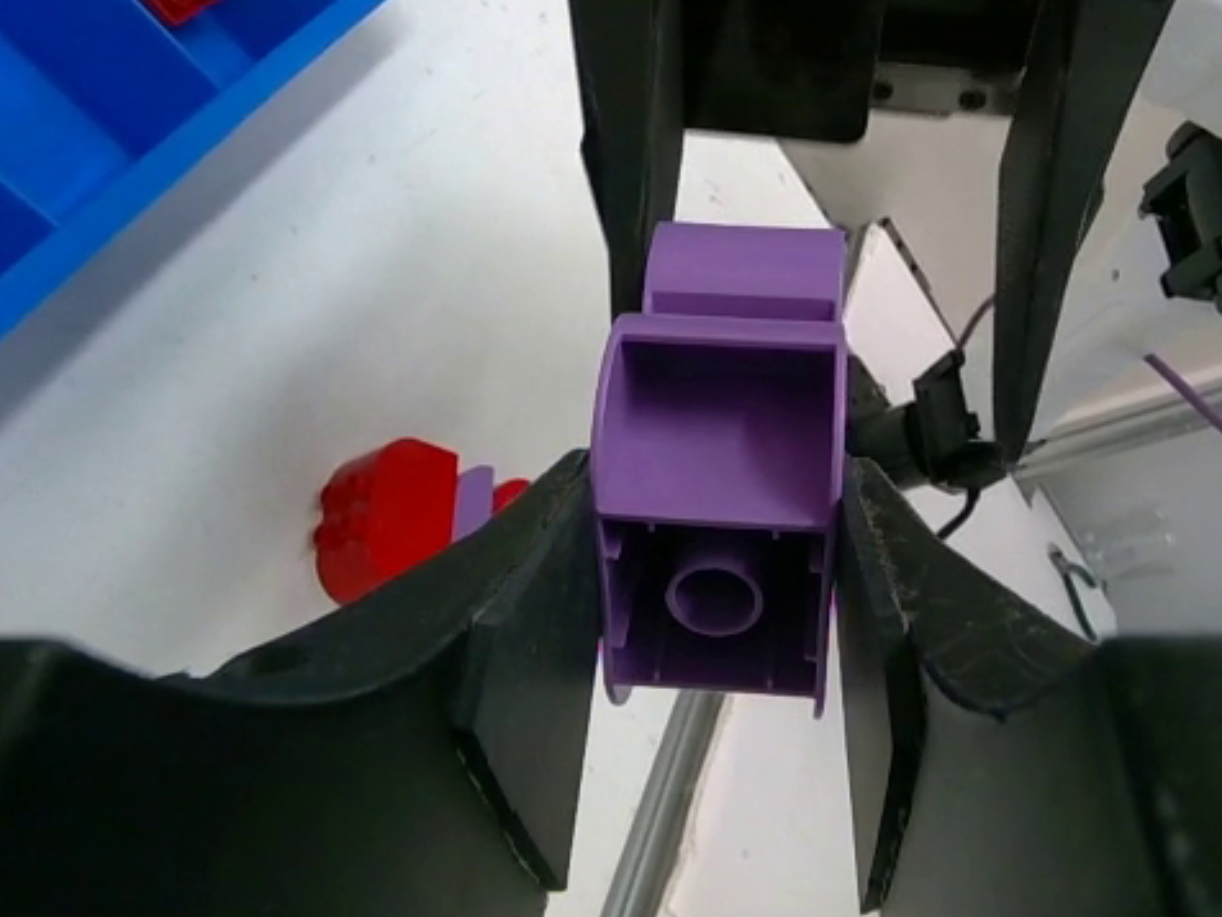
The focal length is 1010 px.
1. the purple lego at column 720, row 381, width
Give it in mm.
32mm
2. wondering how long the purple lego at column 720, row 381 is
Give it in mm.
73mm
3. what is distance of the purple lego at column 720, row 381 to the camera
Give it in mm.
144mm
